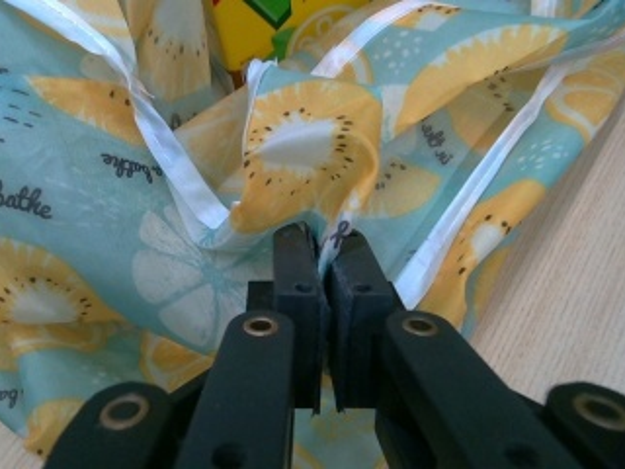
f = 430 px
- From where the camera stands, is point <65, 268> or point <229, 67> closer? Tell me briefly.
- Going with point <65, 268>.
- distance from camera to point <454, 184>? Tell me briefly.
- It's about 14.4 cm away.
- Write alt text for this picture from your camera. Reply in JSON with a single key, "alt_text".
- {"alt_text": "Black robot gripper pinching teal fabric printed with yellow fruit slices, with a bright yellow item partly visible behind it on a pale wood-grain surface."}
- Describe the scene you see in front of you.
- A crumpled piece of thin teal fabric, possibly a bag, lies on a light wood-grain surface, printed with yellow-orange fruit slices and edged with white strips along its seams. My black gripper reaches in from the bottom and meets a fold of the fabric. Behind the folds at the top, part of a bright yellow item with green shapes is visible.
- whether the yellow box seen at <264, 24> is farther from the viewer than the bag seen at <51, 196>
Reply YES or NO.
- YES
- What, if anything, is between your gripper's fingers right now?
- A fold of thin printed fabric is pinched between my fingers.
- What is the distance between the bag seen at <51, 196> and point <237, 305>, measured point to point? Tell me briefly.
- Best guess: 5.5 cm.
